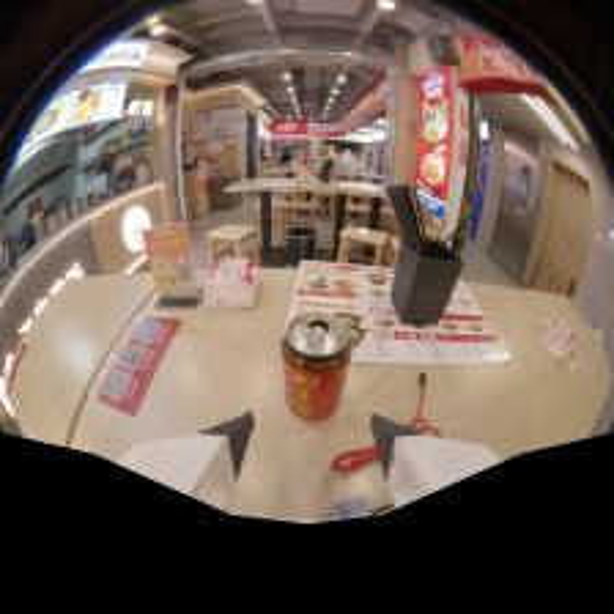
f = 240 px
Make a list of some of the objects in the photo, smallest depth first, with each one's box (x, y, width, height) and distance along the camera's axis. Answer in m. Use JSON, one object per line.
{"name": "red soda can", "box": [282, 312, 69, 110], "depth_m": 0.188}
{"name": "red cord", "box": [332, 384, 109, 93], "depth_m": 0.194}
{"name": "paper menu", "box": [285, 263, 225, 102], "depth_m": 0.440}
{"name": "wooden stool", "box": [337, 228, 52, 38], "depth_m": 1.574}
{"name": "wooden stool", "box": [206, 225, 54, 41], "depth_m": 1.615}
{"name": "black trash bin", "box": [288, 228, 30, 38], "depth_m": 1.890}
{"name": "wooden stool", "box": [381, 208, 19, 28], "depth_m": 2.464}

